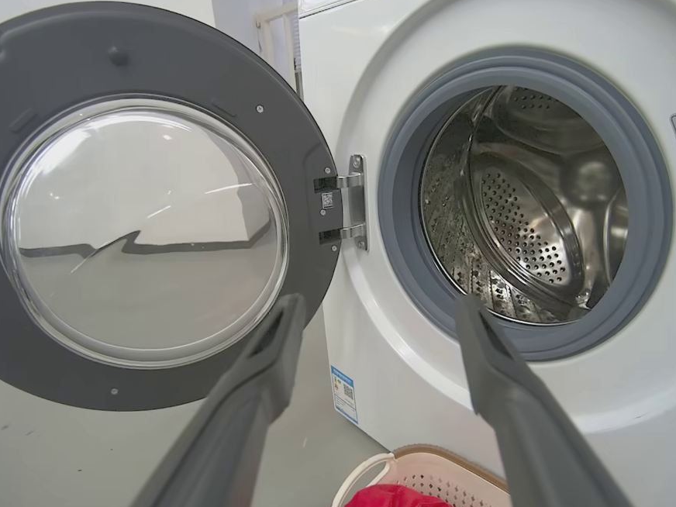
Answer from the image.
Relative to the camera, the spot at pixel (460, 438) sits at a depth of 21 inches.
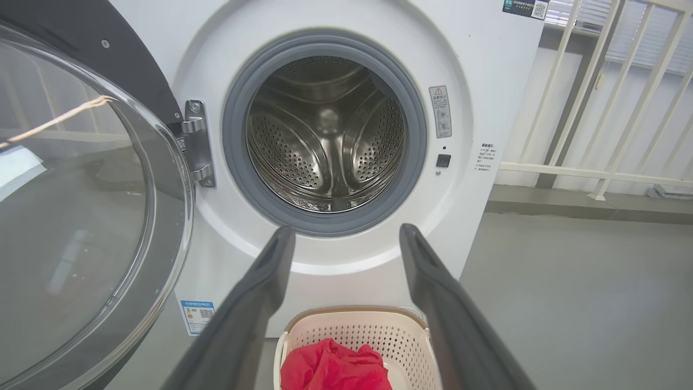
Relative to the camera, the spot at pixel (590, 16) sits at a depth of 49 inches.
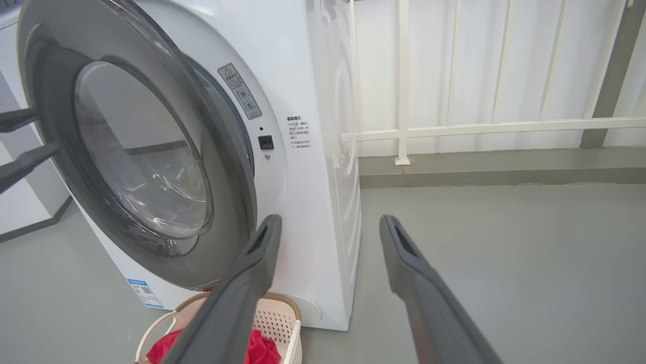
Relative to the camera, the spot at pixel (567, 28) sits at a depth of 40 inches.
